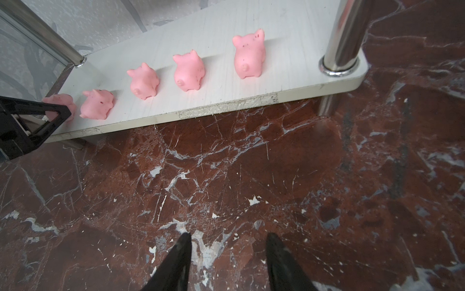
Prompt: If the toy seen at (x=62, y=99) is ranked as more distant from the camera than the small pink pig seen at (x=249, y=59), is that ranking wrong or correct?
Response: Correct.

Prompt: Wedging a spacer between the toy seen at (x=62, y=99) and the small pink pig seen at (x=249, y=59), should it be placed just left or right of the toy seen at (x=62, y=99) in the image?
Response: Right.

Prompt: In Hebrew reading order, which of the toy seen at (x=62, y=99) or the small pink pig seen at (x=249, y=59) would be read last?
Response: The toy.

